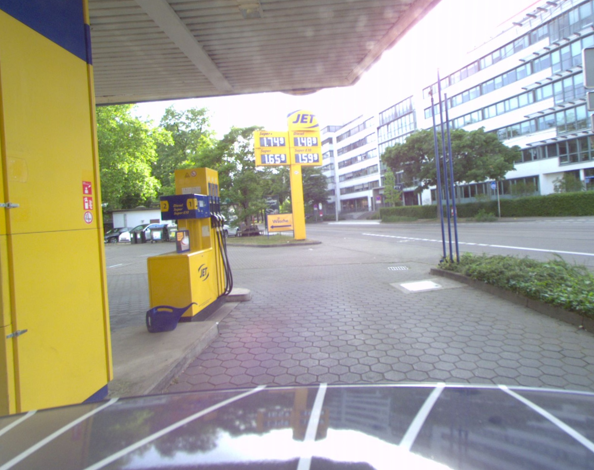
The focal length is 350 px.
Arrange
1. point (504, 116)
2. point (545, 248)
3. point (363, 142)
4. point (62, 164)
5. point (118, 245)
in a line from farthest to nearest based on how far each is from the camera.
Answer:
point (363, 142) → point (504, 116) → point (118, 245) → point (545, 248) → point (62, 164)

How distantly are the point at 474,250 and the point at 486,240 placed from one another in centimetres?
326

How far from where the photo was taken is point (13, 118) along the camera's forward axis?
7.29 ft

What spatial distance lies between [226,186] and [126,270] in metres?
11.6

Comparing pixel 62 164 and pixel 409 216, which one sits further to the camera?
pixel 409 216

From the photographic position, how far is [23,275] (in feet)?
7.43

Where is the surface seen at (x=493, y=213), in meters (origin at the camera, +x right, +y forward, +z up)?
(17.33, 29.09, 1.85)

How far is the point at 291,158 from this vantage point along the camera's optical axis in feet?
67.8

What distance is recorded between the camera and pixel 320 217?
246ft

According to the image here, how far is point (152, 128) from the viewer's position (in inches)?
1694

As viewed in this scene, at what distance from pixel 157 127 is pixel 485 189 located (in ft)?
132

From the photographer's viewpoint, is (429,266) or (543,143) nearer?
(429,266)

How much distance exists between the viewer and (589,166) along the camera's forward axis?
30245mm

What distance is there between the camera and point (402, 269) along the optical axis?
10383 millimetres

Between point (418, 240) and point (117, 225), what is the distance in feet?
101

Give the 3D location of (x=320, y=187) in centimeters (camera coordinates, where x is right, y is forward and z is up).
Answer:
(506, 6807, 944)

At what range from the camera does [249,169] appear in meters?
26.4

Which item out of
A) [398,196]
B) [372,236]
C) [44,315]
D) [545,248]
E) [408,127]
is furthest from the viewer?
[408,127]

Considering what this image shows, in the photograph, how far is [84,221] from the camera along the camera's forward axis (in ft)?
8.82

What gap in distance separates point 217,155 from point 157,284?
2167cm

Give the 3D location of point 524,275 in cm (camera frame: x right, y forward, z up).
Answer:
(413, 604, -72)

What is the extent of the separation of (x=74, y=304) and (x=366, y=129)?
70.5 metres
